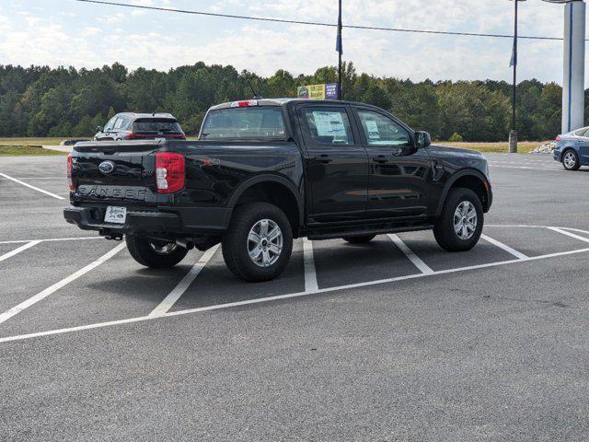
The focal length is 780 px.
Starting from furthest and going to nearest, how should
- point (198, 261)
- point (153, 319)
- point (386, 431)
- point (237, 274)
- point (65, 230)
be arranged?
point (65, 230) > point (198, 261) > point (237, 274) > point (153, 319) > point (386, 431)

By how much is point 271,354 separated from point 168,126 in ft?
69.4

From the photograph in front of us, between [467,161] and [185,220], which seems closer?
[185,220]

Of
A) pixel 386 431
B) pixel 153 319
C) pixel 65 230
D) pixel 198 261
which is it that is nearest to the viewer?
pixel 386 431

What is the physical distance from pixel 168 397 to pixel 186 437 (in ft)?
2.04

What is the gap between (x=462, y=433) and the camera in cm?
384

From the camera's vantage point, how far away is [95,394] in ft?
14.5

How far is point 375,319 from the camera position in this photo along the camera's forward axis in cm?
623

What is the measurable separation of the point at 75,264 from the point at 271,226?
2499 mm

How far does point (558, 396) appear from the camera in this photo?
4.36 metres

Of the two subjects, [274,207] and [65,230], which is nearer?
[274,207]

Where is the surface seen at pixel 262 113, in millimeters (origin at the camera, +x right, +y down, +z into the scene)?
(-350, -1183, 8641)

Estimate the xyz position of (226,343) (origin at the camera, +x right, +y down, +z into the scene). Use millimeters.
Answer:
(-479, 864, 5547)

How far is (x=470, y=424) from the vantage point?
3963 millimetres

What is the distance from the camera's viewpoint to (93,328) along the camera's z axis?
597cm

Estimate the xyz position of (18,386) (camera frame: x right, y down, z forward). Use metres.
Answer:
(-1.61, 0.97, 4.59)

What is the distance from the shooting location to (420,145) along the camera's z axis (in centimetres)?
930

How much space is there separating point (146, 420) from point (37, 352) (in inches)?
64.5

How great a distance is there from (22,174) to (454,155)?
18.5 meters

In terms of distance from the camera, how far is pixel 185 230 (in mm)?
7277

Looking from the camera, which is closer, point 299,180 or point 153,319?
point 153,319

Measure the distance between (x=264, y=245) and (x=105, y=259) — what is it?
245 centimetres

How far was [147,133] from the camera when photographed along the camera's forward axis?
25375 millimetres
